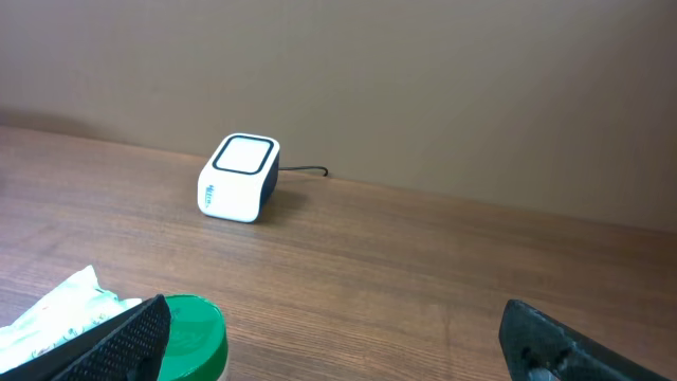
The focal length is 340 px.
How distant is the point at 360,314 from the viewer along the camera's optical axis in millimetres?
344

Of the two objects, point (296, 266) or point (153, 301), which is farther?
point (296, 266)

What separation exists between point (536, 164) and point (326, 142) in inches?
14.15

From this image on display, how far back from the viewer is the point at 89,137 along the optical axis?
702 millimetres

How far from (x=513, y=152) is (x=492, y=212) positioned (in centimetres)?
10.5

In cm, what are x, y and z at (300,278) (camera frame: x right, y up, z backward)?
(-3.8, -10.0, -38.3)

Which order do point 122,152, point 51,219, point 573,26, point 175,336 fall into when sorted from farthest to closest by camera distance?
point 122,152, point 573,26, point 51,219, point 175,336

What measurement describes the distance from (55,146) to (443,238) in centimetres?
71.7

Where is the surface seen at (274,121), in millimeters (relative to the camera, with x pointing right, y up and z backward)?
(-110, 123, -620)

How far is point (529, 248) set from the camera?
0.49 metres

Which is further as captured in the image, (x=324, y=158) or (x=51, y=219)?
(x=324, y=158)

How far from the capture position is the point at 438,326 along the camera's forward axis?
0.34 m

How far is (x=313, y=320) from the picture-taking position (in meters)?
0.33

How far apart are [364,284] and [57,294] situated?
0.941 ft

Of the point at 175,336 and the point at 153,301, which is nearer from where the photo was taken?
the point at 153,301

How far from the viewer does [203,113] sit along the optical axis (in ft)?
2.09

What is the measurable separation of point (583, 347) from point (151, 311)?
0.10 metres

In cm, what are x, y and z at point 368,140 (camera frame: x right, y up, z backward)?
(5.8, 8.6, -60.4)

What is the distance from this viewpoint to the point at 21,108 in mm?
702

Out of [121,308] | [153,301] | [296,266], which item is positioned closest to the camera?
[153,301]

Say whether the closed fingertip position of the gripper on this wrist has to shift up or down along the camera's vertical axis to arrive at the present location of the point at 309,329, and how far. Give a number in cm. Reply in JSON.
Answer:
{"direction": "down", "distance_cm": 9.6}

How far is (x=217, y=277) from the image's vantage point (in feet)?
1.21

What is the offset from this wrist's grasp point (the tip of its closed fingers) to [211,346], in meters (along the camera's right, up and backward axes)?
(-0.072, -0.057, -0.104)

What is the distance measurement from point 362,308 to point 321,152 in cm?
34.1

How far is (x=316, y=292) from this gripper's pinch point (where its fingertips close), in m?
0.28

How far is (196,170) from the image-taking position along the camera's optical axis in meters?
0.61

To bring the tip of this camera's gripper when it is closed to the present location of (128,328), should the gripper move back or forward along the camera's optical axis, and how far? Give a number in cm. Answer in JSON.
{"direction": "back", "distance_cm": 1.8}
